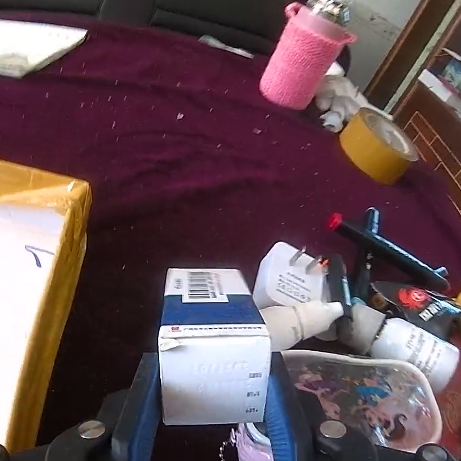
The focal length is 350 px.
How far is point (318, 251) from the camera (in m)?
0.27
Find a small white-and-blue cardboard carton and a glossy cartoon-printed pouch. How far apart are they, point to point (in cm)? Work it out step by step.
Small white-and-blue cardboard carton: at (214, 347), depth ≈ 10.5 cm
Glossy cartoon-printed pouch: at (366, 392), depth ≈ 15.1 cm
Offset across the image ≈ 8.3 cm
Depth offset = 15.1 - 10.5 = 4.6 cm
Distance = √(offset across the image² + depth offset²) = √(8.3² + 4.6²) = 9.5 cm
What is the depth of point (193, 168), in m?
0.28
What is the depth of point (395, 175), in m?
0.40
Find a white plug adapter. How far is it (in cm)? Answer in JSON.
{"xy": [284, 278], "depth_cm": 20.8}
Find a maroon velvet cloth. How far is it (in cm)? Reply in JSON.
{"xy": [150, 142], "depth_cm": 28.0}
